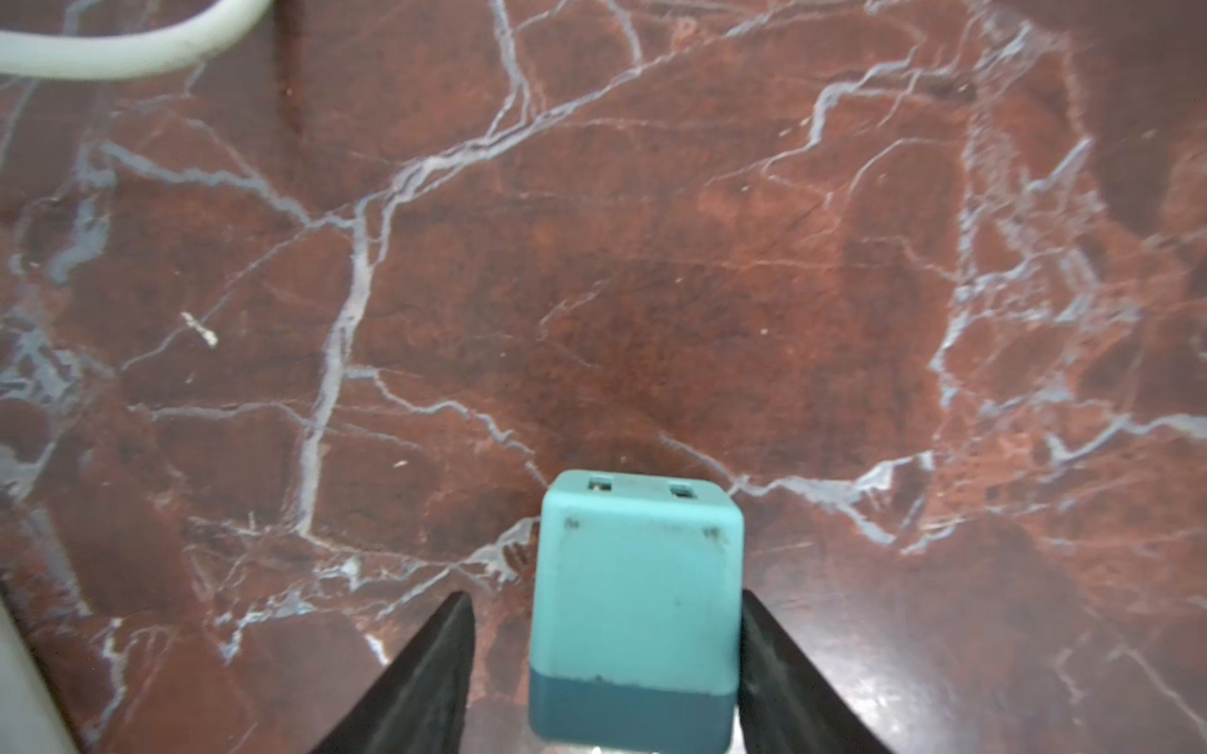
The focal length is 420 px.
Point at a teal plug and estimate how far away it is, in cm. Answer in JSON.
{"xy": [639, 553], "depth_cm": 7.8}
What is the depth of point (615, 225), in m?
0.106
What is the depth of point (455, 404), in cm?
10.9
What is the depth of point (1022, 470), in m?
0.101
